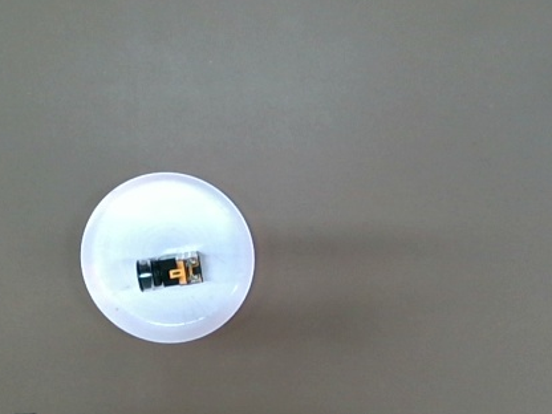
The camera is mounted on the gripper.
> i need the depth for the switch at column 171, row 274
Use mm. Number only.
516
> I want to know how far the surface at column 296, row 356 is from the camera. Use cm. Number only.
57.4
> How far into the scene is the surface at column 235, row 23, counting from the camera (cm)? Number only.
53.3
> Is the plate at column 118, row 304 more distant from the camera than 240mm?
Yep.
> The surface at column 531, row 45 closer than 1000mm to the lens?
Yep.
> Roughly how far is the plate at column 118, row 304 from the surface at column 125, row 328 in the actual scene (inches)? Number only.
1.1
